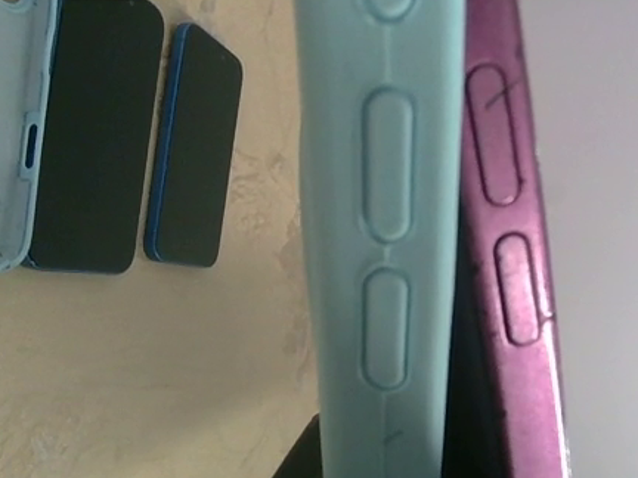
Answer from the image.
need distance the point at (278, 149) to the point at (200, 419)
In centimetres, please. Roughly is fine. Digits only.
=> 23
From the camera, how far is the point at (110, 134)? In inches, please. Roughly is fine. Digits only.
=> 12
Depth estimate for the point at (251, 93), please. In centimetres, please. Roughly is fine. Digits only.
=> 45
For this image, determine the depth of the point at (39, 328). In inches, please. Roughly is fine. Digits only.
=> 11
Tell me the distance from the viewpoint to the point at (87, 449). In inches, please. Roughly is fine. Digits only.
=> 12
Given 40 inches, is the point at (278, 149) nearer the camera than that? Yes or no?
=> yes
